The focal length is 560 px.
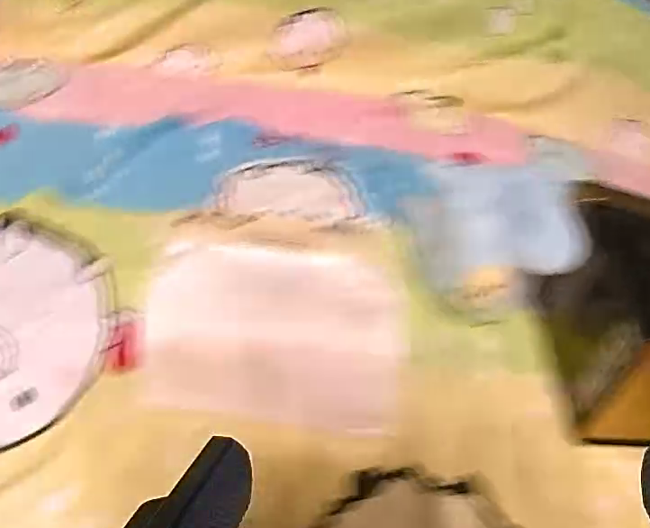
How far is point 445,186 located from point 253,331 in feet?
0.55

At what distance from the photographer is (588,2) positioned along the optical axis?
60.2 cm

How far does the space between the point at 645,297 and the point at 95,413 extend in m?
0.28

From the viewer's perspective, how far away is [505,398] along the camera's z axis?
29.5 centimetres

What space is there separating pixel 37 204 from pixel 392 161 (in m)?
0.28

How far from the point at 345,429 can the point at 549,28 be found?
0.57 meters

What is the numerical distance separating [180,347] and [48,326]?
101 mm

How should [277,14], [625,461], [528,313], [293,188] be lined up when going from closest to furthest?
[625,461] → [528,313] → [293,188] → [277,14]

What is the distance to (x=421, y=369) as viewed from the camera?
0.984ft

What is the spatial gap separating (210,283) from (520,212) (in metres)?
0.18

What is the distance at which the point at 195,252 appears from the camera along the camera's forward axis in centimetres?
26.0

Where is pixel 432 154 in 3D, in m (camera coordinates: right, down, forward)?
(0.096, -0.100, 0.494)

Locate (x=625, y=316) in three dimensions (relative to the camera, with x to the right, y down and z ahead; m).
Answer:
(0.148, 0.026, 0.246)

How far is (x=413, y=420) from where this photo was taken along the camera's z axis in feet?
0.90

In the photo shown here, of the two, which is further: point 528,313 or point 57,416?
point 528,313

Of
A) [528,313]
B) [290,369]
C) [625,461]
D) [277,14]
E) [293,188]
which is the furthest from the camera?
[277,14]

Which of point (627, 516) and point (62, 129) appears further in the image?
point (62, 129)

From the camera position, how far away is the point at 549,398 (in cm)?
30.0

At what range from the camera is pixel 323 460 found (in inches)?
9.78

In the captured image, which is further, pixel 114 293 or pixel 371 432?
pixel 114 293

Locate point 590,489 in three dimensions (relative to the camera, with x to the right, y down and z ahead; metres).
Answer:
(0.137, 0.121, 0.253)

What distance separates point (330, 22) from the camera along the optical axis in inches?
22.21

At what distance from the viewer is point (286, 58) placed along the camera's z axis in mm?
574
